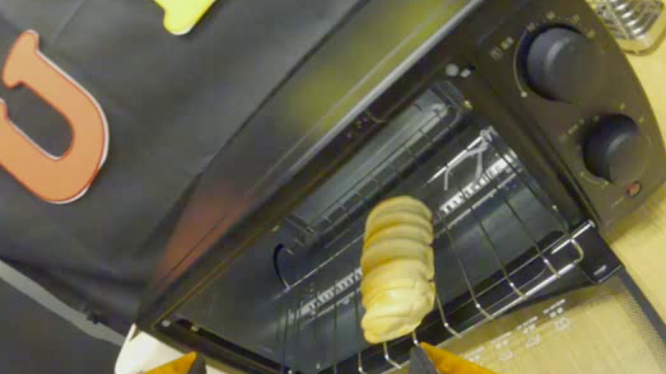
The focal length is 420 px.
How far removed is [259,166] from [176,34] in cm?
43.6

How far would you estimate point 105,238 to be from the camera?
68.8 cm

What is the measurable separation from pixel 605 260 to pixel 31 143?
0.82 m

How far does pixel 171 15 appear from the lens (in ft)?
1.73

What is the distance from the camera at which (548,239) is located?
22.0 cm

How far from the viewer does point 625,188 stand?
0.18m

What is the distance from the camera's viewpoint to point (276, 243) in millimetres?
391

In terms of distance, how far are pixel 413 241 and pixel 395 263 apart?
0.070 feet

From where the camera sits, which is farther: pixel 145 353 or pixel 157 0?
pixel 157 0

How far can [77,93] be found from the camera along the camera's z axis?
57.5cm

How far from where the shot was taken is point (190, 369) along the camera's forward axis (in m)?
0.12

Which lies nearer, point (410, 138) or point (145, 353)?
point (145, 353)

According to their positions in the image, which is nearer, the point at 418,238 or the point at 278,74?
the point at 418,238

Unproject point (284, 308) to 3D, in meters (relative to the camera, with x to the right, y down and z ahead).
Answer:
(-0.039, 0.115, 0.329)

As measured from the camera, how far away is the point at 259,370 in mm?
265

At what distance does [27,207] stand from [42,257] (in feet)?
0.43

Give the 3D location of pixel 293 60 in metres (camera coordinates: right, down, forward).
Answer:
(-0.052, -0.201, 0.550)
